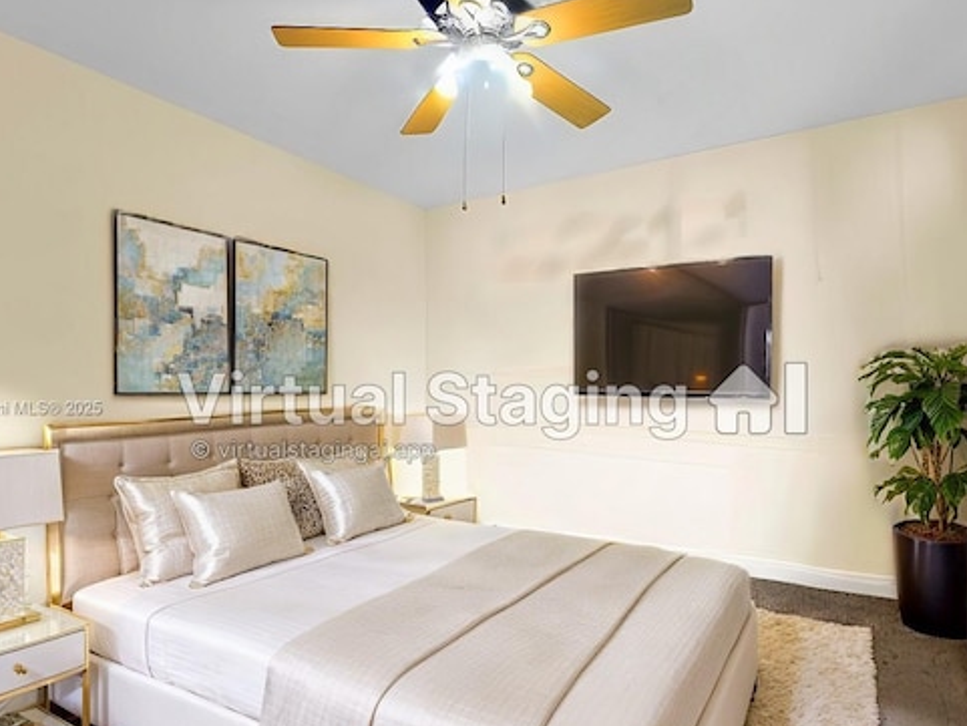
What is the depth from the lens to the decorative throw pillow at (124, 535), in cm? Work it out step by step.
Edges: (117, 494), (129, 572)
Real size across the view ≈ 34.5 cm
Size in pixels = sqrt((129 - 117)^2 + (572 - 494)^2) = 79 px
Focal length ≈ 590 px
Distance from the camera = focal length * real size / size in pixels = 590 * 34.5 / 79 = 257.7 cm
